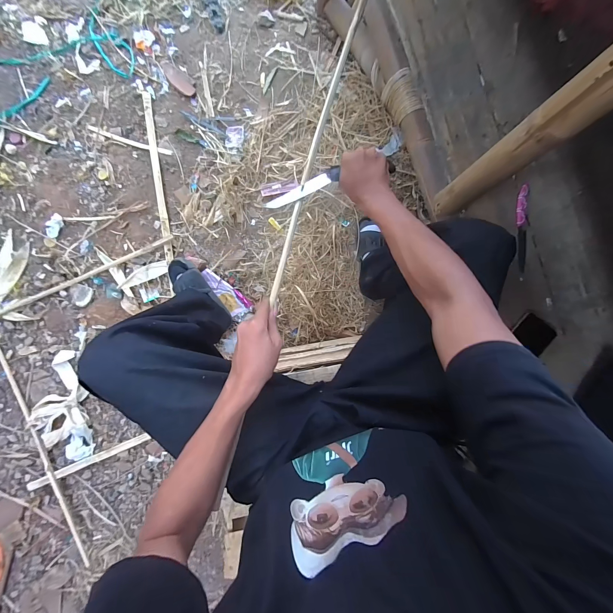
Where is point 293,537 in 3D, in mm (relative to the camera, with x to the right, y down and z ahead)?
(-13, 224, 259)

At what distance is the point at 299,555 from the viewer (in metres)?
0.244

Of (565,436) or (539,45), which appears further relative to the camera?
(539,45)

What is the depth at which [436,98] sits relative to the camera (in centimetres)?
61.6

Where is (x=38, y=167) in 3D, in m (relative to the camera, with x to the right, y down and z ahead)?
(-0.882, -0.458, 0.878)

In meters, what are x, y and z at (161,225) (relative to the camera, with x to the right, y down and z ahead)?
(-0.470, -0.263, 0.868)

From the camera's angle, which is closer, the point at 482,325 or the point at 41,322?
the point at 482,325

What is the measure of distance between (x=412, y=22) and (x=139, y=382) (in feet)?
3.047

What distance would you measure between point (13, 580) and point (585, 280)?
1846 mm

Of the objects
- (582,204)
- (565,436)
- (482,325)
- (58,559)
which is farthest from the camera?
(58,559)

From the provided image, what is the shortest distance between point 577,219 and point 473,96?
1.197 ft

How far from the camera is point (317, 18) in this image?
2.861 ft

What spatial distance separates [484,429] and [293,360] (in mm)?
434

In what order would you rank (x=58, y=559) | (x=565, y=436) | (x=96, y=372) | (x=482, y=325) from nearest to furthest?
(x=565, y=436) → (x=482, y=325) → (x=96, y=372) → (x=58, y=559)

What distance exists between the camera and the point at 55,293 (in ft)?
2.889

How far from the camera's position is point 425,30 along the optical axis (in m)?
0.618

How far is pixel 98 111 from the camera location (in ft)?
2.923

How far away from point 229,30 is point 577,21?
95.3 cm

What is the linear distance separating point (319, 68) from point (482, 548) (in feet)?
3.813

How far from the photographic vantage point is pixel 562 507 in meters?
0.149

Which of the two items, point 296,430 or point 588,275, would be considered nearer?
point 296,430

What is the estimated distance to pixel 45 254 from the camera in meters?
0.882

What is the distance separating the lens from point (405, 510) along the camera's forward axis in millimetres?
245
